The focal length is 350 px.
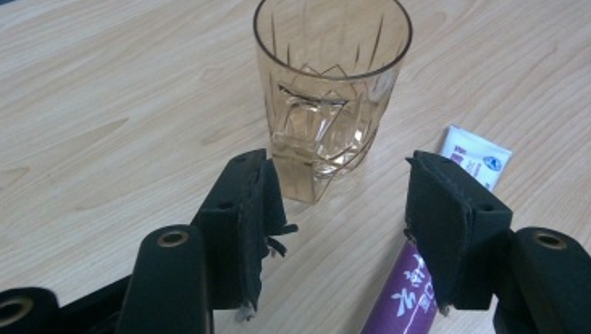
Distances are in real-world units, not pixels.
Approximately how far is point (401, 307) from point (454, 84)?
7.61 inches

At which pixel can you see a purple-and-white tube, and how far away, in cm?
(404, 305), 17.3 cm

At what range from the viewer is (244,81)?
11.20 inches

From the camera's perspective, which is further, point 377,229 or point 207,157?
point 207,157

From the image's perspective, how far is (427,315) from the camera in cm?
17.3

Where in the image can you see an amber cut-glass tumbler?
(333, 71)

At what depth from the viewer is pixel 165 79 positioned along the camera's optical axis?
0.286m

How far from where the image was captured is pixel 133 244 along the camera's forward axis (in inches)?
8.54

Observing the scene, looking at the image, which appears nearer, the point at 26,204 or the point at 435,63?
the point at 26,204

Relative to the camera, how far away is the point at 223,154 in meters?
0.250

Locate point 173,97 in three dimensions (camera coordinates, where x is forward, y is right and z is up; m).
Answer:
(0.276, -0.095, 0.054)

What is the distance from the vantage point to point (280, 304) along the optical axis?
0.199 meters

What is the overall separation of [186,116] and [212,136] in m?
0.028

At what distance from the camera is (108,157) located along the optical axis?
0.248 m

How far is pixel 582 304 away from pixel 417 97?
24.2cm

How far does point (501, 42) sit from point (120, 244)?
0.346m

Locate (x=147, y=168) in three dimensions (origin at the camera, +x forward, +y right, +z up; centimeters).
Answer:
(24.4, -10.1, -0.1)

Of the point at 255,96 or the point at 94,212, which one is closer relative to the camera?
the point at 94,212

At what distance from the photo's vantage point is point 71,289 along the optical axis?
20.3cm
